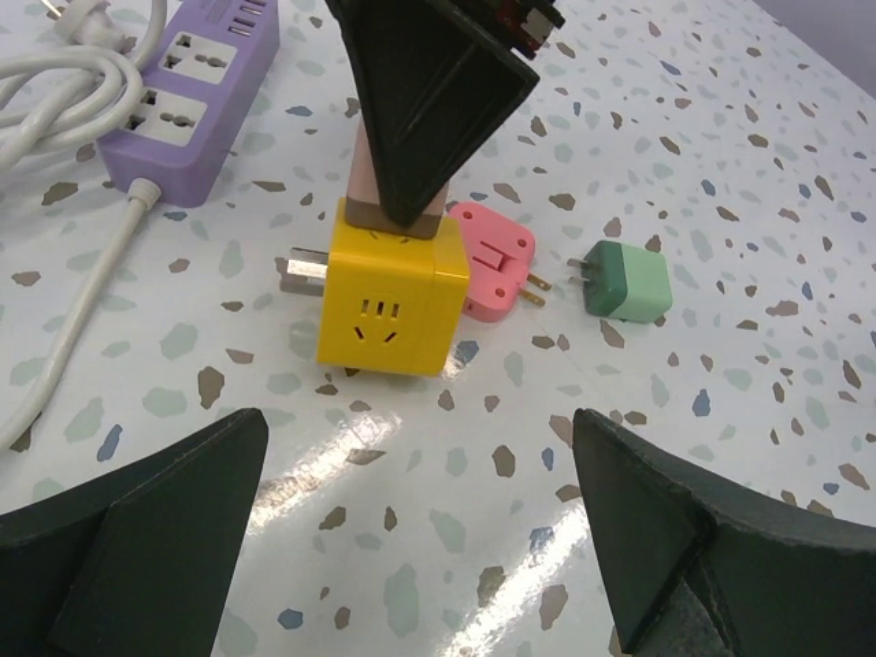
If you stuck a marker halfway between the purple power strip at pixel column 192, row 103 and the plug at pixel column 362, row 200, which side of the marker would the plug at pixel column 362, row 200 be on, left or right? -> right
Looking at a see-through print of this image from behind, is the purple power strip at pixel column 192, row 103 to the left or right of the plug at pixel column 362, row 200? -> right
